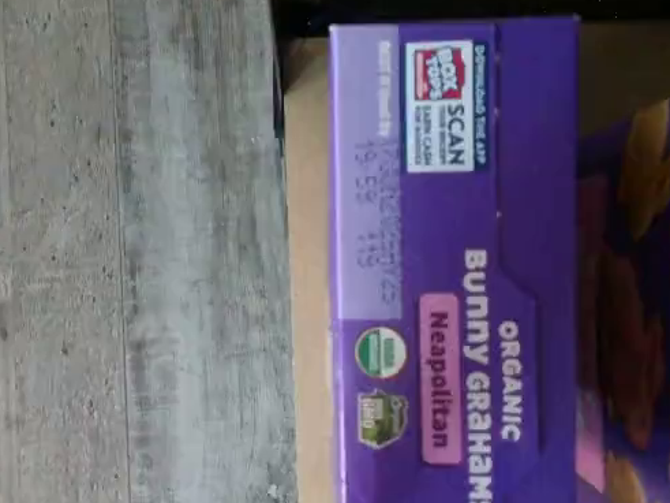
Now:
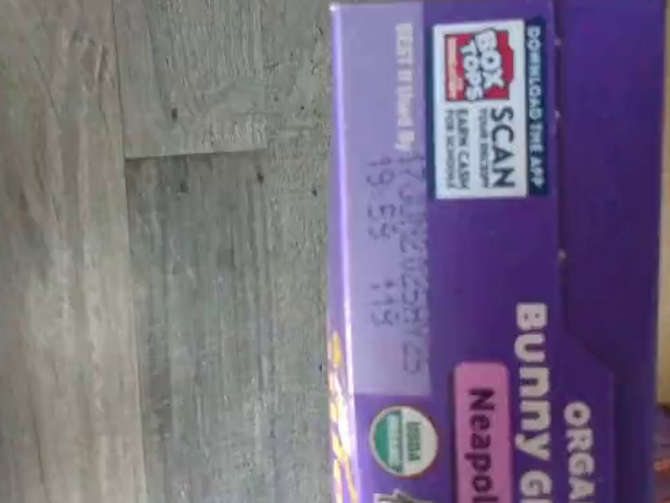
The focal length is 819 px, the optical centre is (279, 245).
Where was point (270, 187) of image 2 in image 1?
[15, 345]
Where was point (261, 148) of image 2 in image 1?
[6, 301]
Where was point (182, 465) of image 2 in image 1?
out of view
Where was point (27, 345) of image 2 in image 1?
out of view
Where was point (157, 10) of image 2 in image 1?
out of view
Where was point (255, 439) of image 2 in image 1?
out of view
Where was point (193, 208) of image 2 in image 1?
out of view
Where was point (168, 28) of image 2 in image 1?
out of view
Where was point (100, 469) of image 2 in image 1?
out of view
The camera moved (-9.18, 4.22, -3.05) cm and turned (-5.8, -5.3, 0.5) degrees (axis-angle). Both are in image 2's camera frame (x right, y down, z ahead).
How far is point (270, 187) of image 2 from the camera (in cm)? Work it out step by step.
In image 1: (15, 345)
Lens distortion: small
Corrected for the turn = (15, 345) rotated by (5.8, 5.3, -0.5) degrees = (99, 262)
Shift in x = 99 − 270 = -171 px
Pixels from centre = 99 − 279 = -180 px
Depth = (focal length × move right − pixels from centre × move ahead) / shift = (819 × (-9.18) − (-180) × (-3.05)) / (-171) = (-7518.42 − 549) / (-171) = -8067.42 / (-171) = 47.2 cm
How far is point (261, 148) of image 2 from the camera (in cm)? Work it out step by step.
In image 1: (6, 301)
Lens distortion: small
Corrected for the turn = (6, 301) rotated by (5.8, 5.3, -0.5) degrees = (88, 220)
Shift in x = 88 − 261 = -173 px
Pixels from centre = 88 − 279 = -191 px
Depth = (focal length × move right − pixels from centre × move ahead) / shift = (819 × (-9.18) − (-191) × (-3.05)) / (-173) = (-7518.42 − 582.55) / (-173) = -8100.97 / (-173) = 46.8 cm
